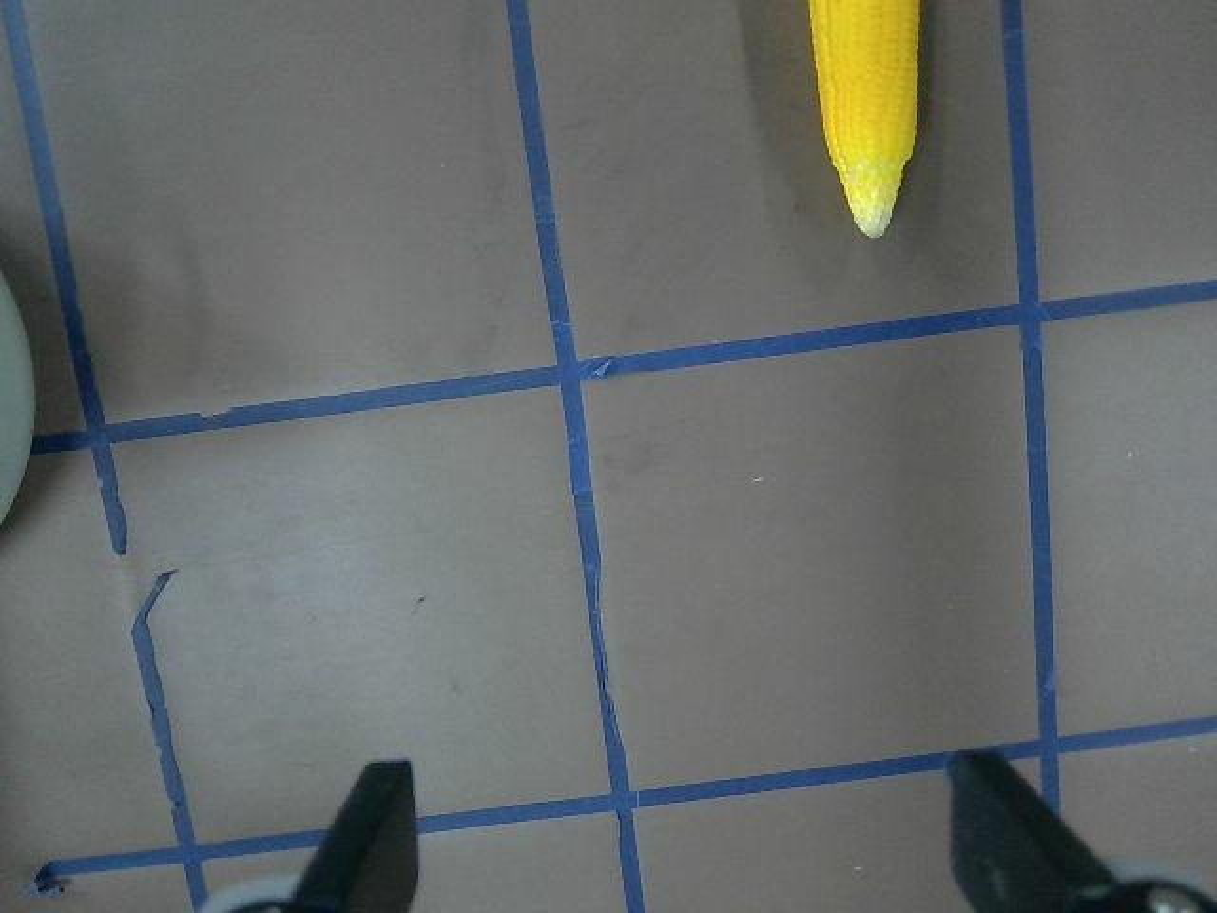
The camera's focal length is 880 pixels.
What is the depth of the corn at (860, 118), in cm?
38.6
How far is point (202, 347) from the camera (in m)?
0.445
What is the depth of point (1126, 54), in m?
0.425
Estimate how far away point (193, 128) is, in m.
0.426
